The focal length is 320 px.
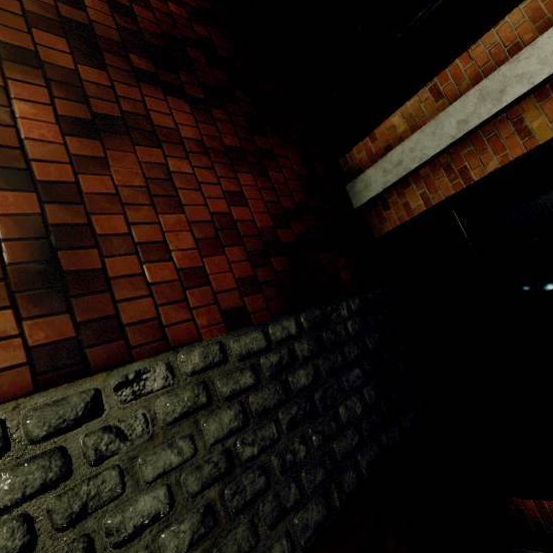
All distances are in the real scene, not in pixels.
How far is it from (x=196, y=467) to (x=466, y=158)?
331cm

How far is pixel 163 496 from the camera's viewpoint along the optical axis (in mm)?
1406

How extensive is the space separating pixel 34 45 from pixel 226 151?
4.31 ft

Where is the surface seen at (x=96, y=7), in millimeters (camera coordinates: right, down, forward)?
(-1312, -1950, 2418)

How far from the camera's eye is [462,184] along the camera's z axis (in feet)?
10.1

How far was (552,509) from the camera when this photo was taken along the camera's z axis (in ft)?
9.39

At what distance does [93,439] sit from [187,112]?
92.4 inches

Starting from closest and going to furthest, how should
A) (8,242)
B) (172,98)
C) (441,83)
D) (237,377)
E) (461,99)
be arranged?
1. (8,242)
2. (237,377)
3. (172,98)
4. (461,99)
5. (441,83)

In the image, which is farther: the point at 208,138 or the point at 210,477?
the point at 208,138

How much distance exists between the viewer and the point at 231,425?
174 centimetres

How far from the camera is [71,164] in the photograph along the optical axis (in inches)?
71.4

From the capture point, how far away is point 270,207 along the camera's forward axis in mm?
2756

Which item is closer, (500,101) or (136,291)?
(136,291)

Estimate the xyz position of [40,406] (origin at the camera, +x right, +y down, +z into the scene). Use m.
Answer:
(-0.96, 0.53, 1.27)

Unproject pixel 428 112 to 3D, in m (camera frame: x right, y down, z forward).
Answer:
(1.48, -1.59, 3.21)

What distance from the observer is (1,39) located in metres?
1.85

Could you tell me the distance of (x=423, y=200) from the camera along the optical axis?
3337 millimetres

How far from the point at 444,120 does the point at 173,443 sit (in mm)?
3334

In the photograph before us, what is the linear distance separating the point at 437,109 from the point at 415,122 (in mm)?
215

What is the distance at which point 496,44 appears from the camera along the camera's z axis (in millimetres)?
2787

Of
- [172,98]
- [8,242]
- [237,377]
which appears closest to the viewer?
[8,242]

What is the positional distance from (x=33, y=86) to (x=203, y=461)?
7.42 feet

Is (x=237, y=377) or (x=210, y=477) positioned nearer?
(x=210, y=477)
